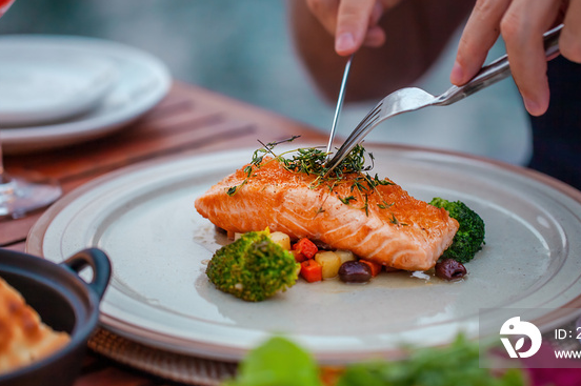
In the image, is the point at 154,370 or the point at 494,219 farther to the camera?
the point at 494,219

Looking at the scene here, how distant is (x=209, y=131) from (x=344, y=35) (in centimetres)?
93

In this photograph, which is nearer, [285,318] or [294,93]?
[285,318]

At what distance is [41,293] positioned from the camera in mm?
1547

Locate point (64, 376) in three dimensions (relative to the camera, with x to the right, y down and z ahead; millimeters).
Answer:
(-396, 321, 1320)

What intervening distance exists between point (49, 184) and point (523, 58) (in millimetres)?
1807

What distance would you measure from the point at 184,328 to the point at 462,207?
1067mm

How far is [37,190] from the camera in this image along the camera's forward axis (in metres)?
2.79

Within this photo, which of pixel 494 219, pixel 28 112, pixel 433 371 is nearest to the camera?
pixel 433 371

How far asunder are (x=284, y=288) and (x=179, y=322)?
13.1 inches

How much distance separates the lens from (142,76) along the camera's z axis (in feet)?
12.4

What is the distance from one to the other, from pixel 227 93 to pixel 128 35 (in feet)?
6.88

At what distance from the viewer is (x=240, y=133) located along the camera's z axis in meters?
3.39

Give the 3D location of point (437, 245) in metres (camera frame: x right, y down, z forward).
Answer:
(0.43, 0.15, 2.14)

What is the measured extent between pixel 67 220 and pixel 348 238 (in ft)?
2.83

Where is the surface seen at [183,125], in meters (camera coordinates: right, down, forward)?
(-0.50, -0.32, 3.52)

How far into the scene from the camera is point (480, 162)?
2805 mm

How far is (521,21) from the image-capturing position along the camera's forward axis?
198cm

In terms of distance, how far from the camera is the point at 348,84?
453cm

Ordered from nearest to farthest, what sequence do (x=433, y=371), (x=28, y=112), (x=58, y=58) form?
(x=433, y=371) < (x=28, y=112) < (x=58, y=58)

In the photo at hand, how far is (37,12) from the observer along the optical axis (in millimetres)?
10747

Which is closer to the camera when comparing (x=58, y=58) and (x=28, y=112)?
(x=28, y=112)

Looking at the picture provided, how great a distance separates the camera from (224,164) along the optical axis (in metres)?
2.86
